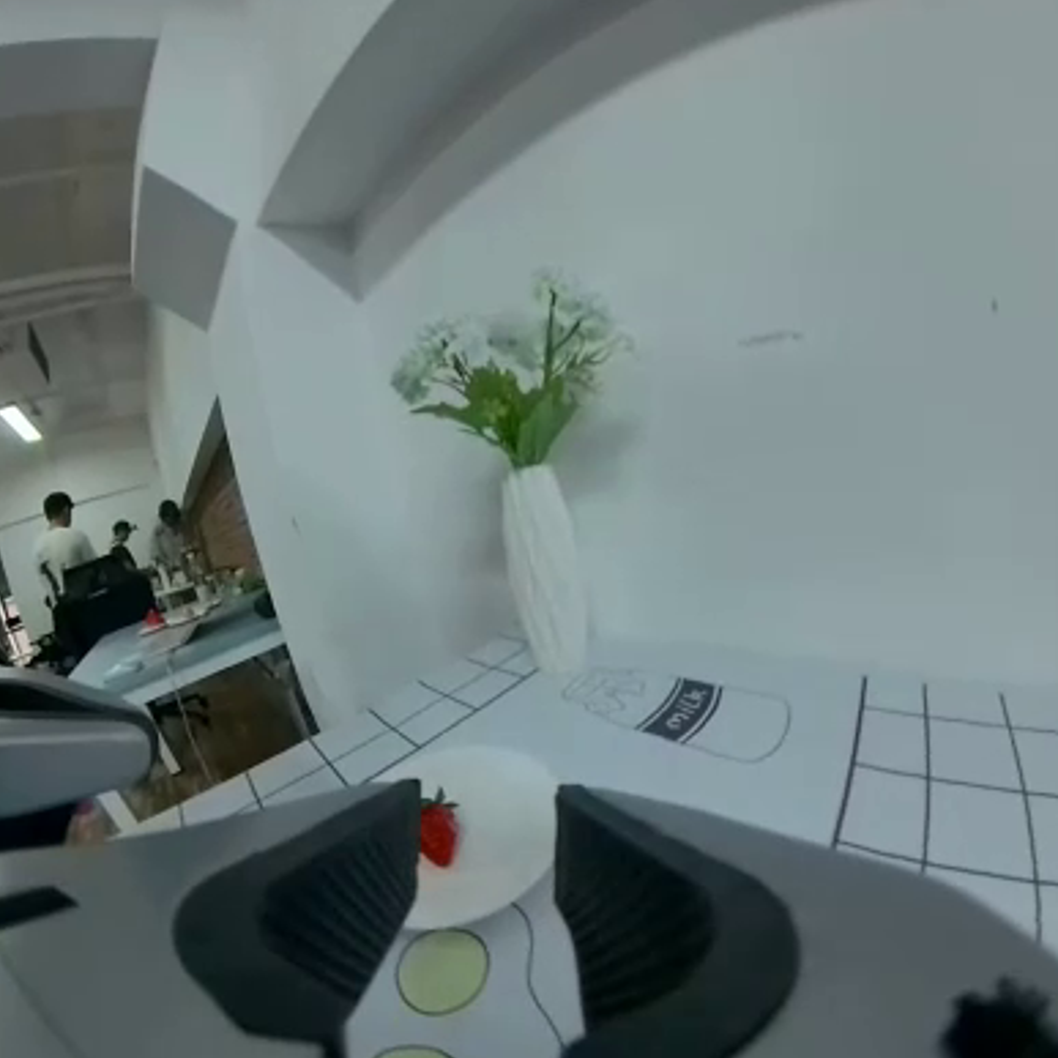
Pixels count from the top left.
less depth (the strawberry vs the vase): The strawberry.
nearer of the small white plate @ (x=501, y=791) and the plant @ (x=520, y=373): The small white plate.
the small white plate @ (x=501, y=791) to the plant @ (x=520, y=373) dist: 13 inches.
point-to-point distance the vase @ (x=537, y=523)–the strawberry @ (x=441, y=829): 10 inches.
